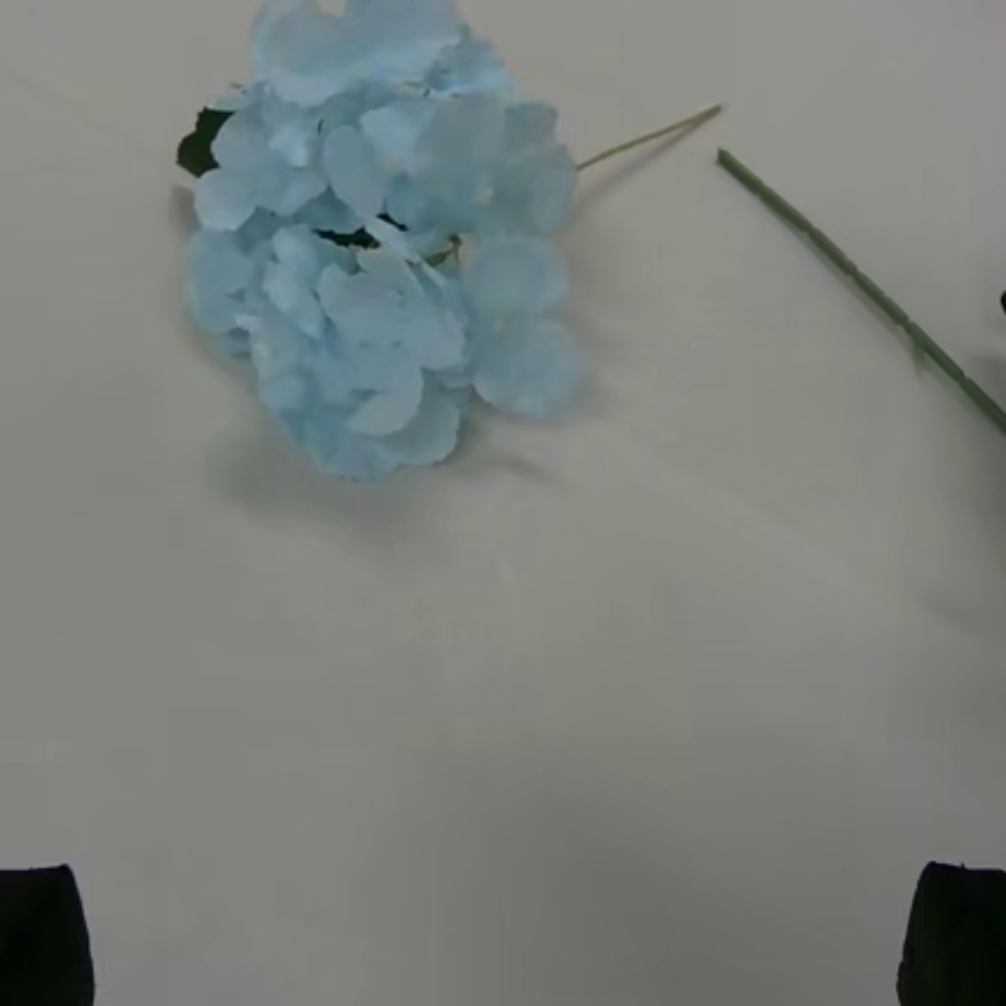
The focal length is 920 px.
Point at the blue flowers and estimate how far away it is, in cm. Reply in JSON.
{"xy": [377, 253], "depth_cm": 28.1}
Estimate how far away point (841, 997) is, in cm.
26.8
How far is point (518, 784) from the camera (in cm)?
28.8
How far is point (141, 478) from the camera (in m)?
0.326
